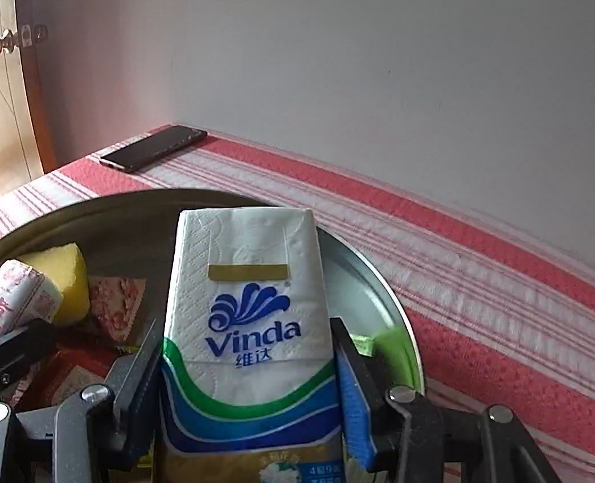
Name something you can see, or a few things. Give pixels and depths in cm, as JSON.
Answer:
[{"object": "white Vinda tissue pack", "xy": [248, 333], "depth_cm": 10.0}, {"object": "basin", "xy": [362, 265], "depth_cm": 18.8}]

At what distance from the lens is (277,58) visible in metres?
0.419

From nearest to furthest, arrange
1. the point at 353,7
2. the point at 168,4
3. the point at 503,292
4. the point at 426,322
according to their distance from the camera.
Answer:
the point at 426,322
the point at 503,292
the point at 353,7
the point at 168,4

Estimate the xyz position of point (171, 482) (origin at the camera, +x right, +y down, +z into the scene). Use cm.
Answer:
(-3.0, 6.3, 7.1)

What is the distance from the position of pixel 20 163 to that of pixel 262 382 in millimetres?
1022

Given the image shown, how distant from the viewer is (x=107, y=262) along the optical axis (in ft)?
0.699

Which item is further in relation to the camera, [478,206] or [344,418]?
[478,206]

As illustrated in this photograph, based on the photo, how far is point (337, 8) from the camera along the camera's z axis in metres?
0.346

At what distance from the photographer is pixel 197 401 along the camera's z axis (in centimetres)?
8.6

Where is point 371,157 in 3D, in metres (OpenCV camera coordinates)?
(0.096, -0.105, 0.431)

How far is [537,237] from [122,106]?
0.745 metres

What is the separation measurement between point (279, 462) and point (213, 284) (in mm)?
58

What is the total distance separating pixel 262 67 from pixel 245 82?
0.038 metres

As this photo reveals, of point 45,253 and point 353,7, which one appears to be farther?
point 353,7

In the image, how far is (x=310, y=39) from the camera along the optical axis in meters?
0.384

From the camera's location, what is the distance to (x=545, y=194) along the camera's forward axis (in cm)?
33.2

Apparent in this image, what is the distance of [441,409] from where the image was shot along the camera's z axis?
7.8 centimetres

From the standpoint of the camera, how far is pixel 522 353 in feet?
0.723
